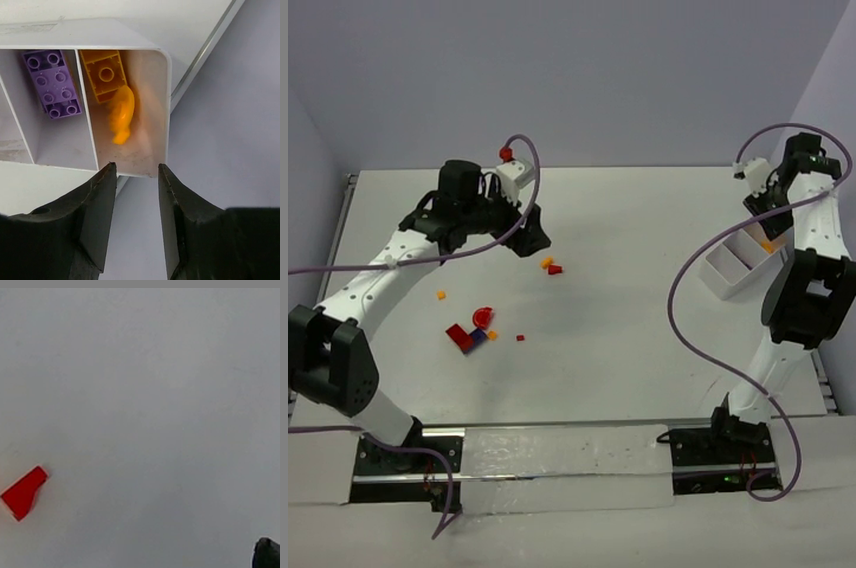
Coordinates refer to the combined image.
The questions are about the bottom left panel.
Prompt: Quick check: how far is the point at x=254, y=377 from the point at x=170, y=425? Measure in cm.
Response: 7.7 centimetres.

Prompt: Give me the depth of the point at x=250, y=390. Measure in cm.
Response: 41.0 centimetres.

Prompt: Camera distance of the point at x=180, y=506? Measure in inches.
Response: 14.7 inches.

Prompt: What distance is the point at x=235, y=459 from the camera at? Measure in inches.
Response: 15.4 inches.

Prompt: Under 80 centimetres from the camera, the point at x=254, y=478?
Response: Yes.

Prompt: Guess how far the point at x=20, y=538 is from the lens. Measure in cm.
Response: 34.1 centimetres.

